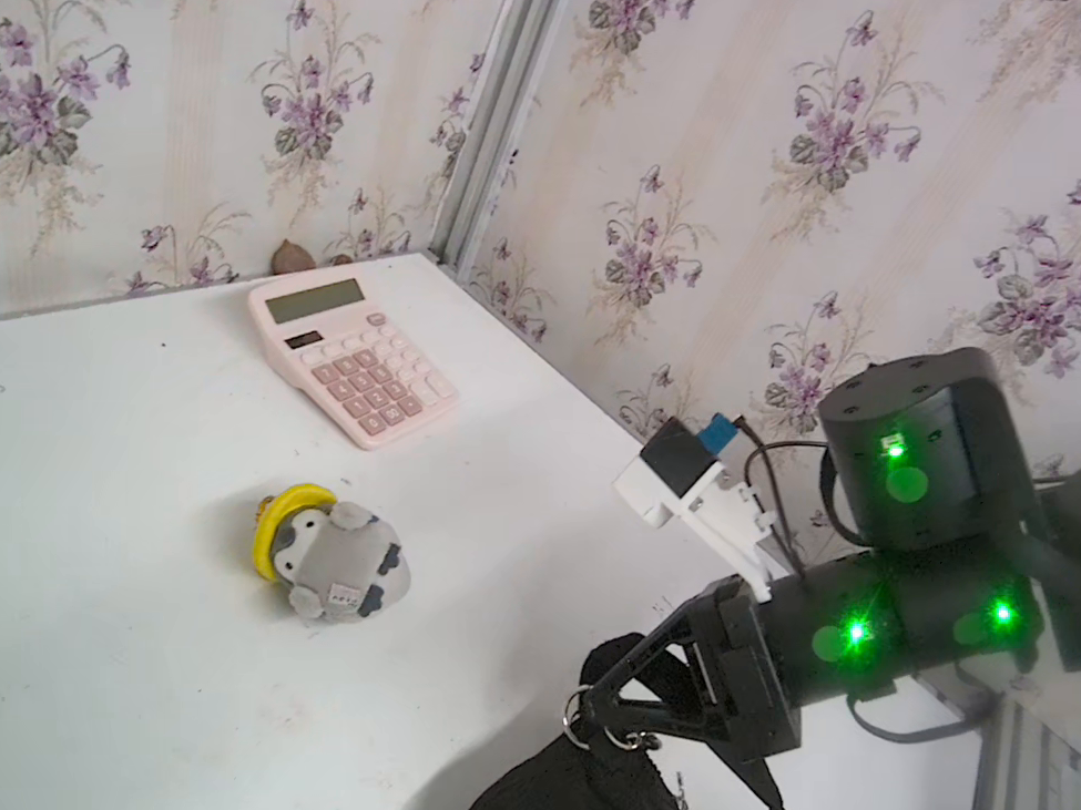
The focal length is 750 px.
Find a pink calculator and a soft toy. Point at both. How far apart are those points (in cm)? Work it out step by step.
Pink calculator: pixel (340, 351), depth ≈ 58.4 cm
Soft toy: pixel (326, 550), depth ≈ 40.6 cm
Gap in the image plane ≈ 14.0 cm
Depth gap = 58.4 − 40.6 = 17.8 cm
Total distance = √(gap in the image plane² + depth gap²) = √(14.0² + 17.8²) = 22.6 cm
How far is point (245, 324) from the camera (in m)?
0.587
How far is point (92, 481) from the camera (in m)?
0.429
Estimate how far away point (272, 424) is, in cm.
52.4
